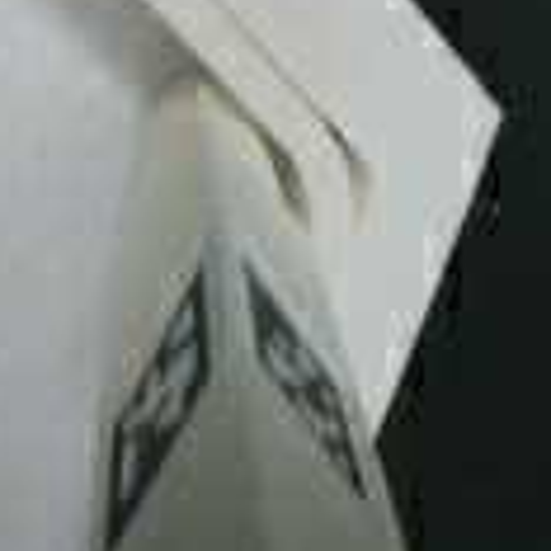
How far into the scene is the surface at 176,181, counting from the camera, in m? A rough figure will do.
0.12

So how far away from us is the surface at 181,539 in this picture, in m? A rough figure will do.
0.08

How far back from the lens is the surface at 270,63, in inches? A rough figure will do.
6

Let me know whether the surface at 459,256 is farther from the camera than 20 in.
no

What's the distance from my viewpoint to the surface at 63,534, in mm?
190

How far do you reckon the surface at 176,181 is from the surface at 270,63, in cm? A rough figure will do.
4

